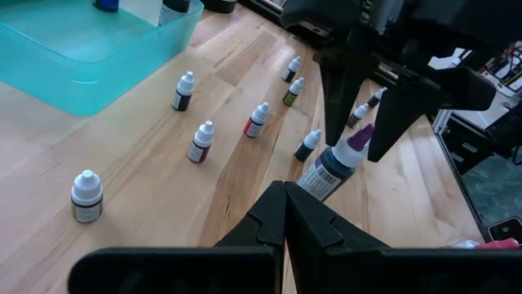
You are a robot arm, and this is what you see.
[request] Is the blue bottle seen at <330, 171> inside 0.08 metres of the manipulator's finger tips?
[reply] no
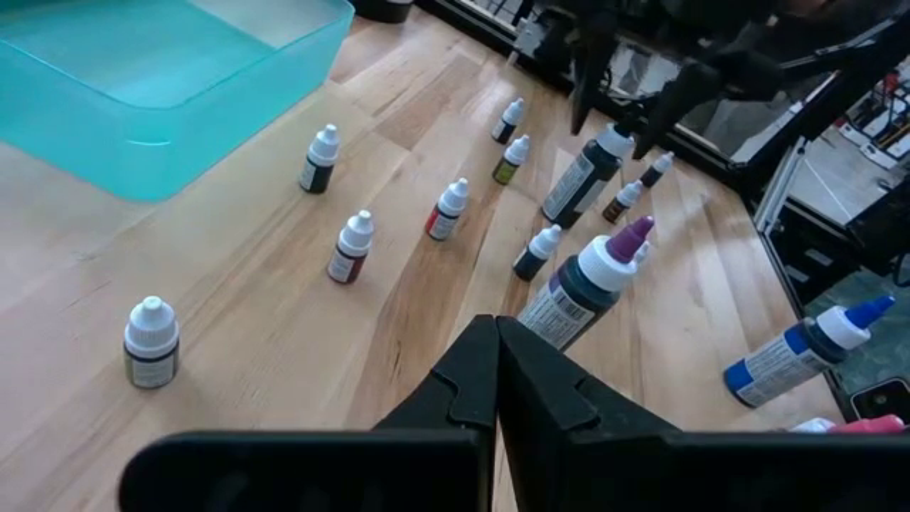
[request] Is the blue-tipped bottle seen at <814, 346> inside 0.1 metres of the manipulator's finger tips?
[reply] no
